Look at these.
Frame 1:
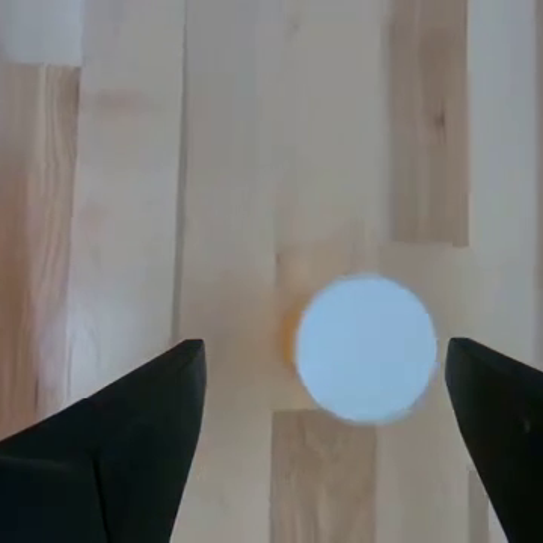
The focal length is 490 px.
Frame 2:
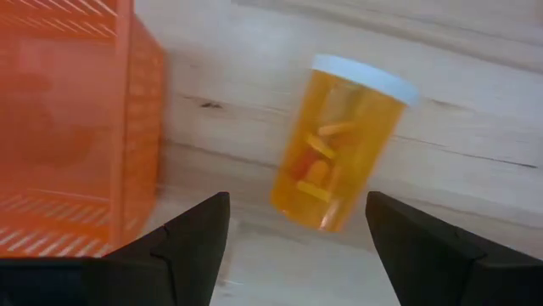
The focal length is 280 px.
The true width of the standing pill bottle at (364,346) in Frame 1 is 4.5 cm.
